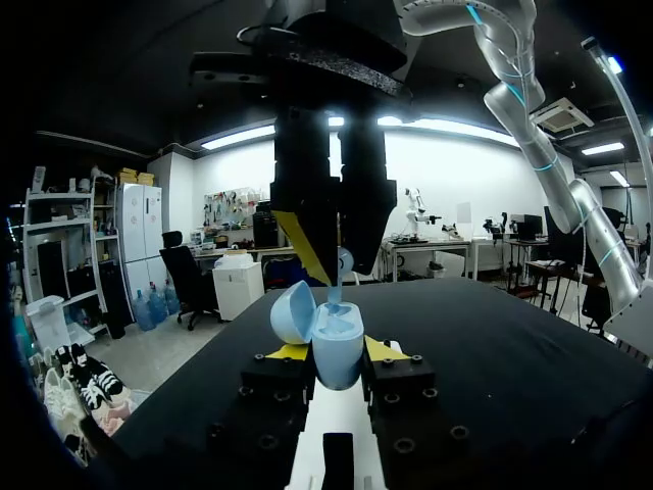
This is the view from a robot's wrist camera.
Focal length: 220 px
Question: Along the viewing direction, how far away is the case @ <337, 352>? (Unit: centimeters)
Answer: roughly 8.9 centimeters

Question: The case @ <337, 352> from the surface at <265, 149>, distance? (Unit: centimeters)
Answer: roughly 364.3 centimeters

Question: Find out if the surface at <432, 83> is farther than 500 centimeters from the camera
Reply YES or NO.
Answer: NO

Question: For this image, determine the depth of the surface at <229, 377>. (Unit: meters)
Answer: roughly 0.233 meters

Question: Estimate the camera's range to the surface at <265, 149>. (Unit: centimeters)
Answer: roughly 302.2 centimeters

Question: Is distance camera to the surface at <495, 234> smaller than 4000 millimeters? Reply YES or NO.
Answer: YES

